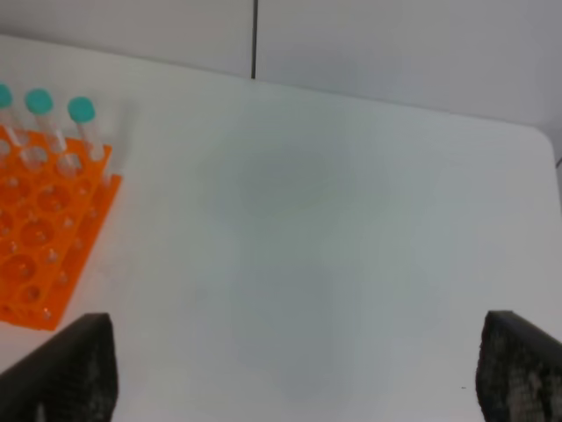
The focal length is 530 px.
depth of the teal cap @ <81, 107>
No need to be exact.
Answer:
457 mm.
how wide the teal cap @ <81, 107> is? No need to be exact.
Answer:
19 mm.
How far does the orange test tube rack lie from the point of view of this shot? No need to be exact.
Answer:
469 mm.
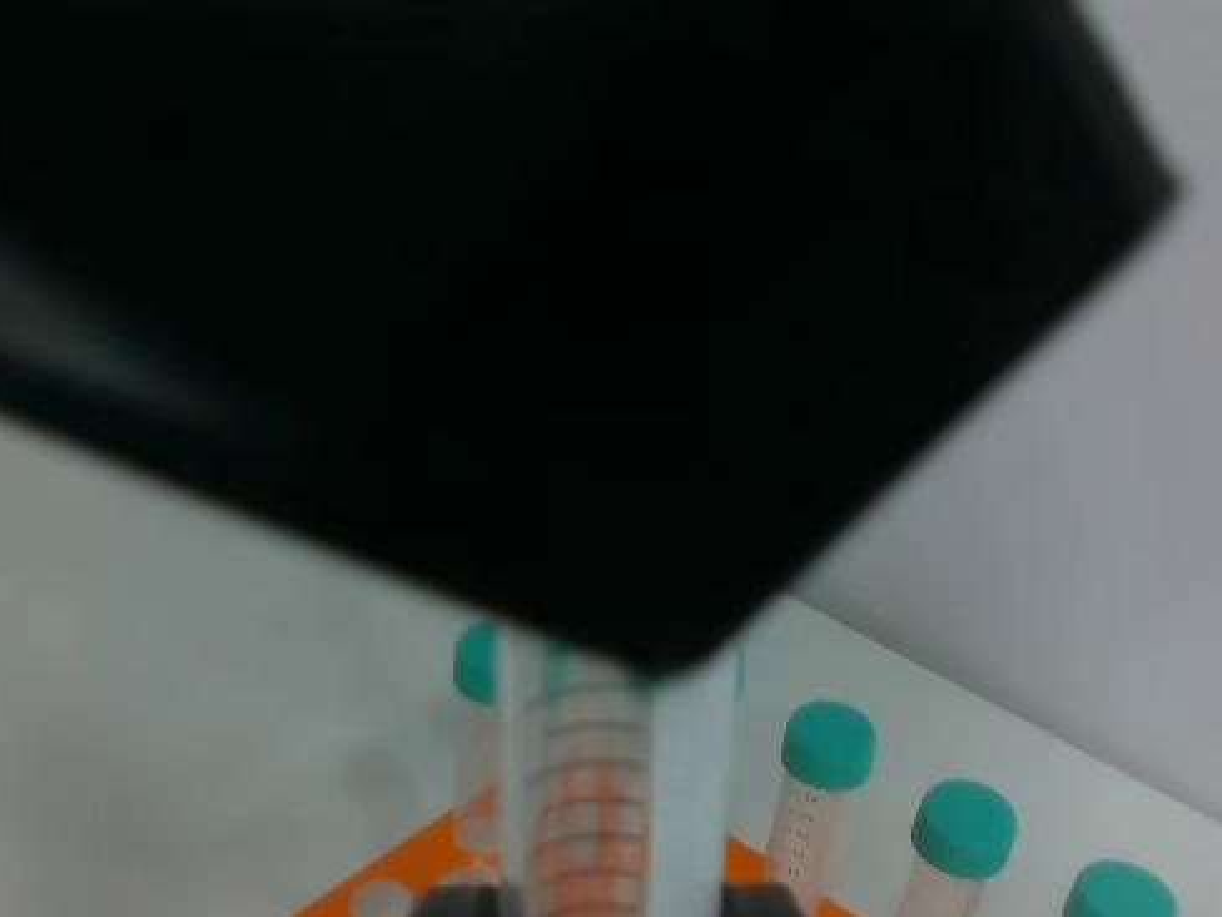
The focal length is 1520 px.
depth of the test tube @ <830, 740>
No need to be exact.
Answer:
363 mm.
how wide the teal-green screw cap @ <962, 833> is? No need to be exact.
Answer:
22 mm.
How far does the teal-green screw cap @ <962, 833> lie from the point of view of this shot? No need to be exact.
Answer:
355 mm.
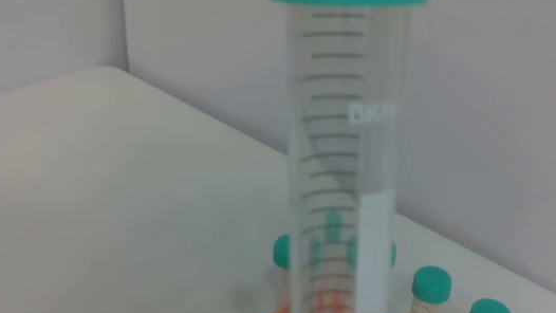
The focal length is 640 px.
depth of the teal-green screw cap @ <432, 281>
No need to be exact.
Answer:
363 mm.
